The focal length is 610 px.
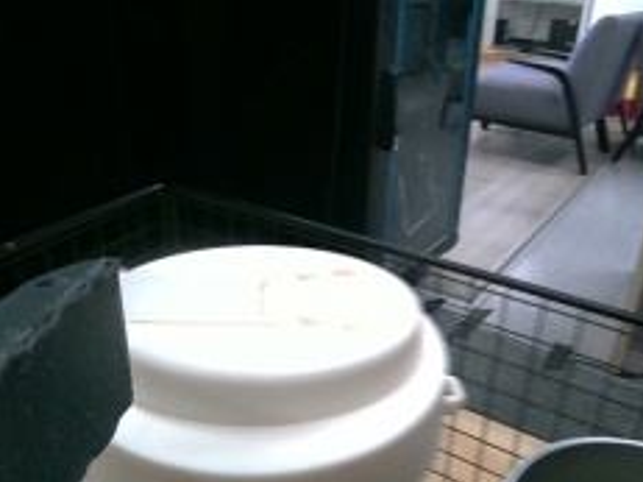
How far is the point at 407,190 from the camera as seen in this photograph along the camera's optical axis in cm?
167.9

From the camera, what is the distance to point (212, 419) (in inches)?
4.55

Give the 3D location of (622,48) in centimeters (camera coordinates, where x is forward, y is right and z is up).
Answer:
(312.1, 160.9, 102.8)

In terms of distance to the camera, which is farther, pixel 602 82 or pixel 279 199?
pixel 602 82

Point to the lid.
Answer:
[279, 358]

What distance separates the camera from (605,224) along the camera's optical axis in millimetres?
2386

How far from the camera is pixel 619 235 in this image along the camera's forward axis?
2292 millimetres

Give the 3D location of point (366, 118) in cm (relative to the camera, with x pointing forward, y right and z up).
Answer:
(132.4, 10.0, 26.8)

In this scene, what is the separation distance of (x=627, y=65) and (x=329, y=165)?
8.622 ft

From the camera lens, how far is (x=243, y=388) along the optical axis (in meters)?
0.113

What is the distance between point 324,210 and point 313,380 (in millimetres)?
1295

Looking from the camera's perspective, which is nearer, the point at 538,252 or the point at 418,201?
the point at 418,201

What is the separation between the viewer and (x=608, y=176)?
2.943 metres

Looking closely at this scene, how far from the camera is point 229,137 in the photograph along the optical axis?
1488 millimetres

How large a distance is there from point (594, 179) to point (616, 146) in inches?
30.68

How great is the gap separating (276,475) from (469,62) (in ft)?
6.130

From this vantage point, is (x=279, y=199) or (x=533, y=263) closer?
(x=279, y=199)

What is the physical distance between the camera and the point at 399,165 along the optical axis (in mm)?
1594
